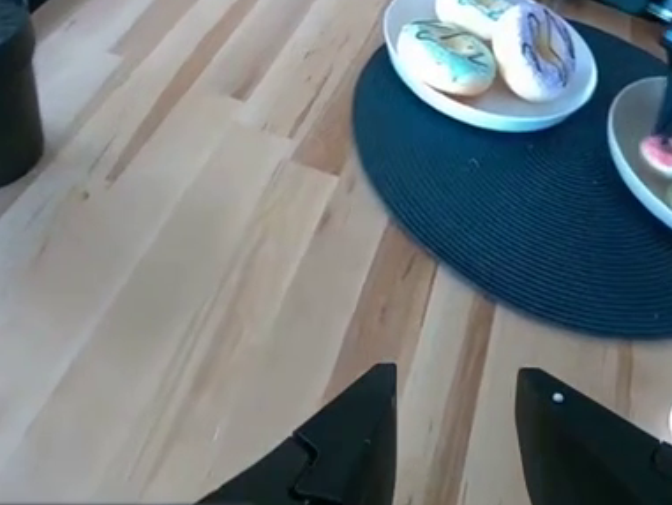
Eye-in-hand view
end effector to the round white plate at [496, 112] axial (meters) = 0.41
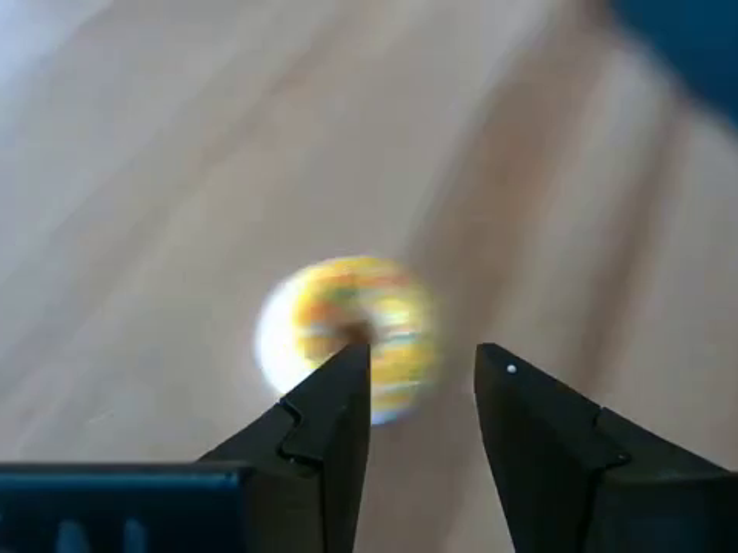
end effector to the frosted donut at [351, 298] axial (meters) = 0.04
